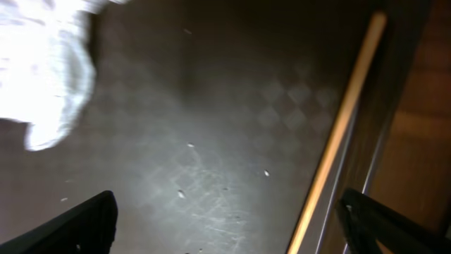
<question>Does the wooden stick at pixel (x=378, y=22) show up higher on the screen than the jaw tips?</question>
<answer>Yes.</answer>
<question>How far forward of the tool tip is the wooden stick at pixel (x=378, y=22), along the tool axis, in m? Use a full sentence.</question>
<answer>The fingertips would draw level with the wooden stick at pixel (x=378, y=22) after a forward move of 0.074 m.</answer>
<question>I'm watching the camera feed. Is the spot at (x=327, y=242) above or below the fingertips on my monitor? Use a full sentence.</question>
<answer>The spot at (x=327, y=242) appears below the fingertips in the picture.</answer>
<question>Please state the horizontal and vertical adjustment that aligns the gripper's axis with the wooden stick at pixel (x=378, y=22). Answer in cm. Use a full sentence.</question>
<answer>The gripper should go 9.0 cm to the right and 7.1 cm up.</answer>
